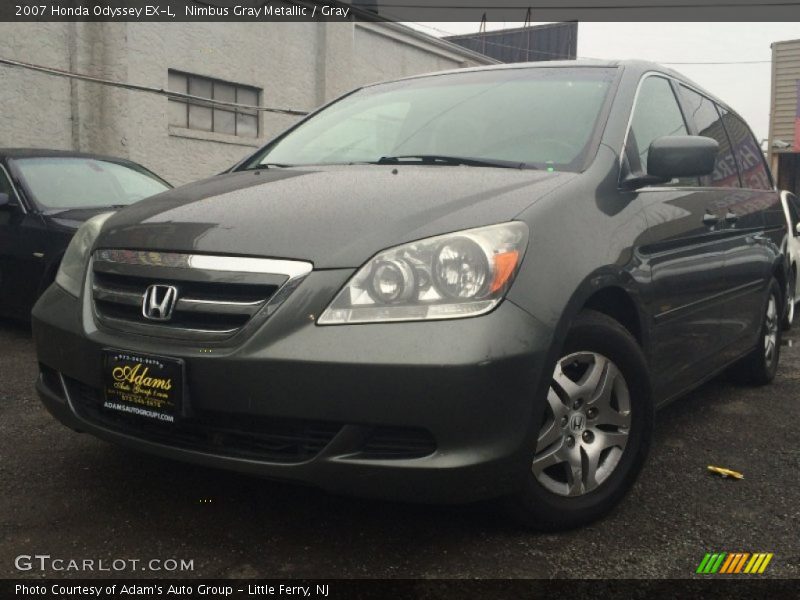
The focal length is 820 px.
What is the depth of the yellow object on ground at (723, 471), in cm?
309.1
